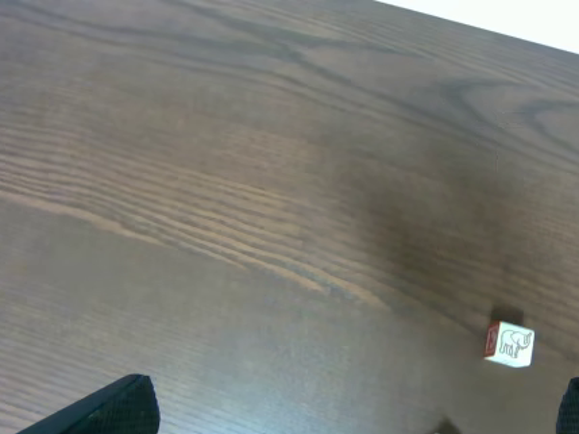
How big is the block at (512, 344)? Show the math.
Actual size ≈ 3.7 cm
Edges: (486, 341), (531, 347)
Apparent size = √((531 − 486)² + (347 − 341)²) = 45 px
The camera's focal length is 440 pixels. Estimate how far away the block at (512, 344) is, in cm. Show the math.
Distance from the camera = focal length × actual size ÷ apparent size = 440 × 3.7 ÷ 45 = 36.2 cm
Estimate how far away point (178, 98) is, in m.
0.455
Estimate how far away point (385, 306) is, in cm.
39.8
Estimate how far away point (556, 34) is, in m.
0.494
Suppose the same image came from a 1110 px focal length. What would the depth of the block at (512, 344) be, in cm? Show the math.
Distance from the camera = focal length × actual size ÷ apparent size = 1110 × 3.7 ÷ 45 = 91.3 cm
